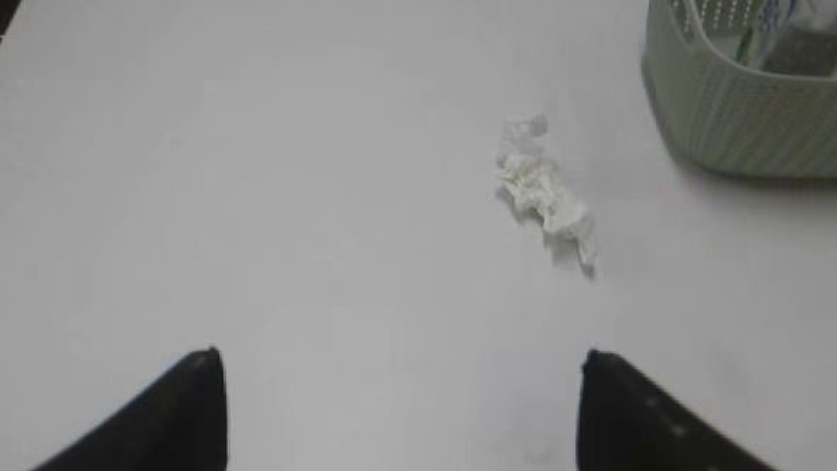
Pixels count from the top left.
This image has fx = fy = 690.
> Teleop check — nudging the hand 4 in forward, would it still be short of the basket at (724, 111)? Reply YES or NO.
YES
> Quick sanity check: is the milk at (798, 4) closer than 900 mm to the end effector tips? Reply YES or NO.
YES
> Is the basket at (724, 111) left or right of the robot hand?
right
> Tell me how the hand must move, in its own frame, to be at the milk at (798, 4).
8.5 in right, 1.9 in up and 11.4 in forward
